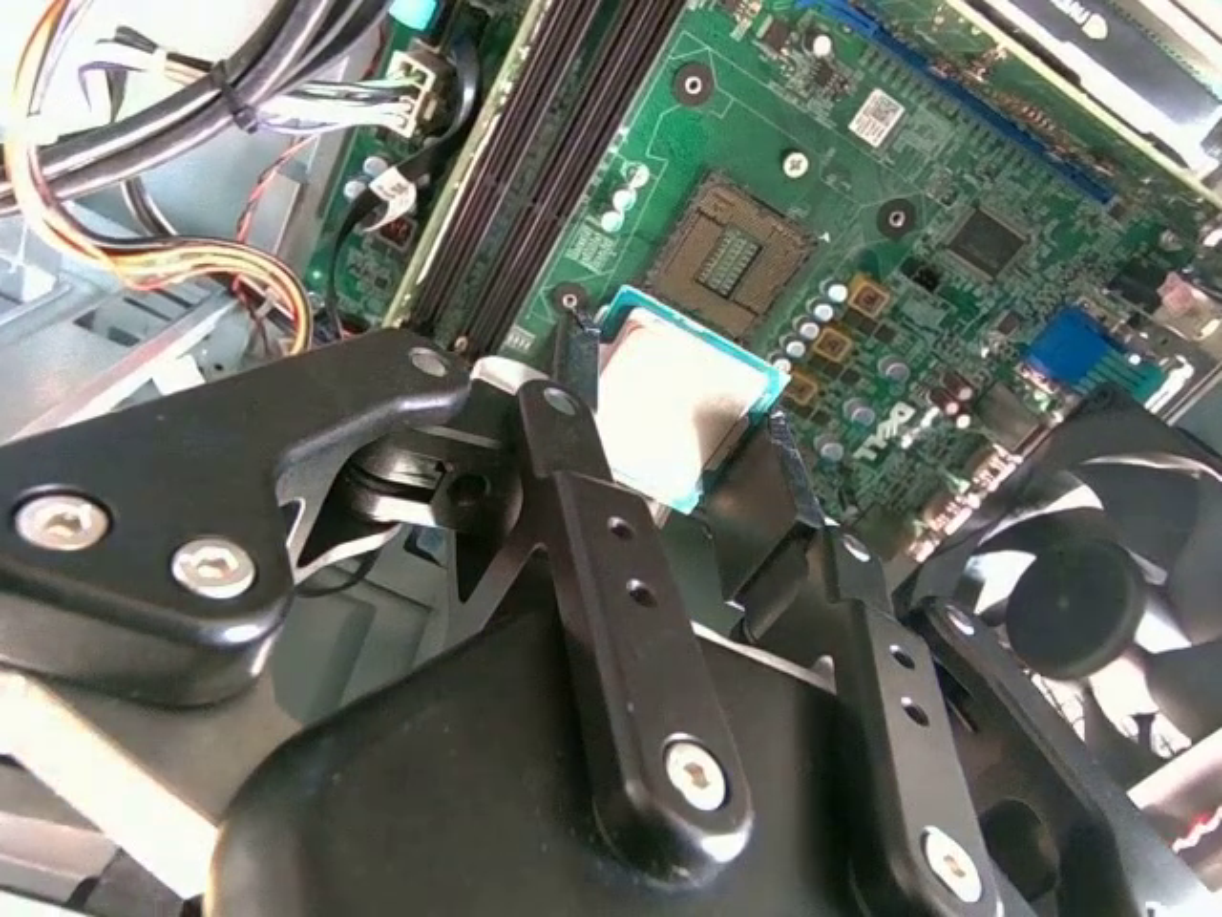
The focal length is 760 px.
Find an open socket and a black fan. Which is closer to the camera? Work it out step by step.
Open socket: pixel (736, 241), depth ≈ 23.8 cm
Black fan: pixel (1089, 583), depth ≈ 18.2 cm
Comparison: 18.2 < 23.8
Closer: black fan
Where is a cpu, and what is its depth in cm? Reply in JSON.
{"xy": [678, 411], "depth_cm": 14.8}
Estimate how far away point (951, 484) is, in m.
0.281
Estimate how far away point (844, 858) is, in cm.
7.2
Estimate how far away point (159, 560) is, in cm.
6.2
